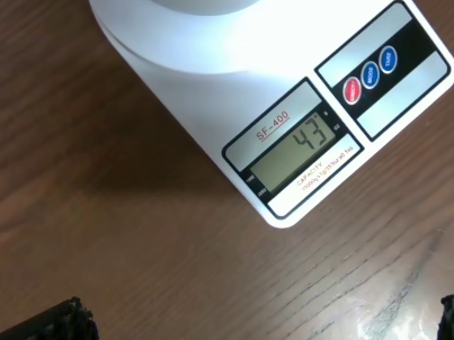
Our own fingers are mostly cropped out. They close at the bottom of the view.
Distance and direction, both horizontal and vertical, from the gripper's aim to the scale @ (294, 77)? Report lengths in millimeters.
Right: 15 mm; up: 41 mm

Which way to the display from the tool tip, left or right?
Right

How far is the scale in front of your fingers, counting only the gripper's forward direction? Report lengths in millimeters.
151 mm

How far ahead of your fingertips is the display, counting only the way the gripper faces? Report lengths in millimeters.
140 mm

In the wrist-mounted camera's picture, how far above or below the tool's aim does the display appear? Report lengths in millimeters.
Up: 9 mm

